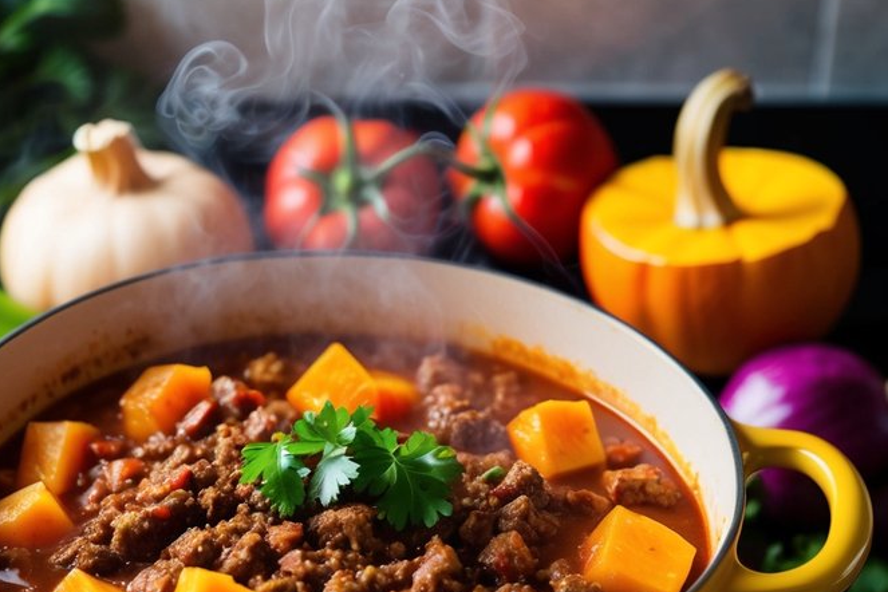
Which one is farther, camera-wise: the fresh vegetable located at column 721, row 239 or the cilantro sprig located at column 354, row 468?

the fresh vegetable

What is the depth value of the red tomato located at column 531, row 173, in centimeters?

106.2 centimeters

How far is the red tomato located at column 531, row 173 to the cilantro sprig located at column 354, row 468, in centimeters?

39.3 centimeters

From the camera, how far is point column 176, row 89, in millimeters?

1134 millimeters

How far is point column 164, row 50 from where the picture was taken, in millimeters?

1134 millimeters

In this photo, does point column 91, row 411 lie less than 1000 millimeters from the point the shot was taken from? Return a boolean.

true

